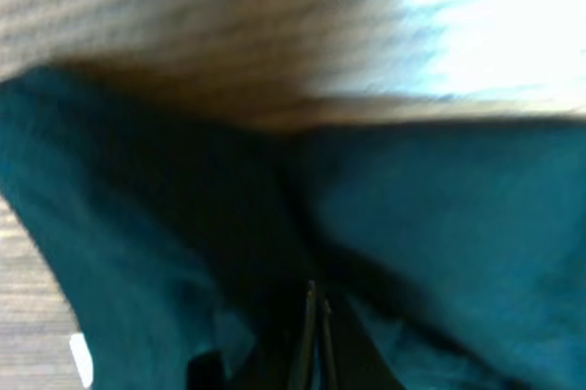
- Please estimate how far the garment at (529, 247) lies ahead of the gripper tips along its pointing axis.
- Something like 3.4cm.
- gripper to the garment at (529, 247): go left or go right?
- Right.
